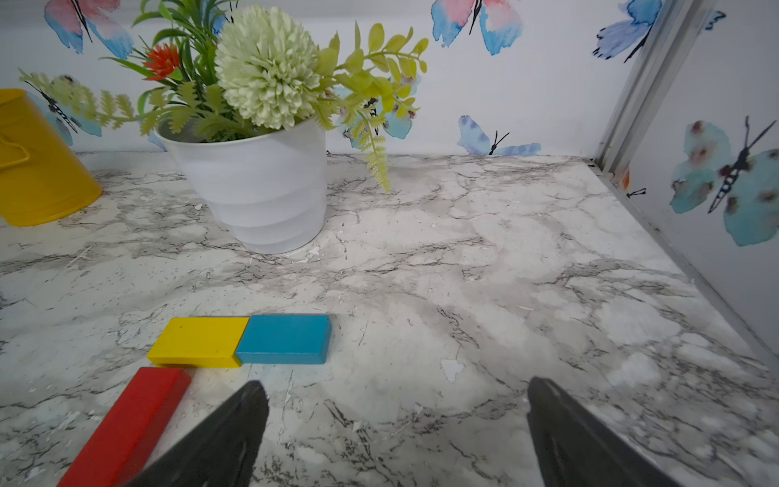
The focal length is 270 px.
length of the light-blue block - 6.3 centimetres
